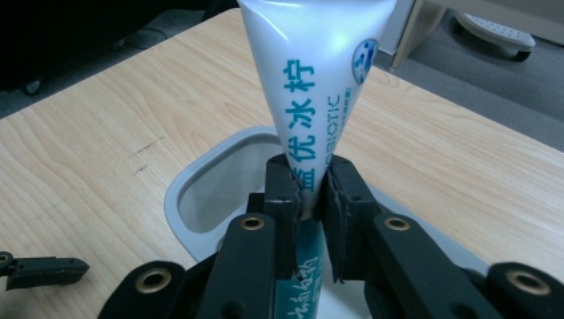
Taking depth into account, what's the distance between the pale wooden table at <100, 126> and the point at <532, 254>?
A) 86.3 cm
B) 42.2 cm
B)
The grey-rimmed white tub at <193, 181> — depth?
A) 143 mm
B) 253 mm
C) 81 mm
A)
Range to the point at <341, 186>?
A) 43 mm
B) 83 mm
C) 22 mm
B)
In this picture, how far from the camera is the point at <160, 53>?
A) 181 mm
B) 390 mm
B)
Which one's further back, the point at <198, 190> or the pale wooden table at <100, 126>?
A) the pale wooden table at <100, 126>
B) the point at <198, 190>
A)
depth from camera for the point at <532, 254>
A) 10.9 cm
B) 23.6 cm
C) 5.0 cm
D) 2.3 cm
B)
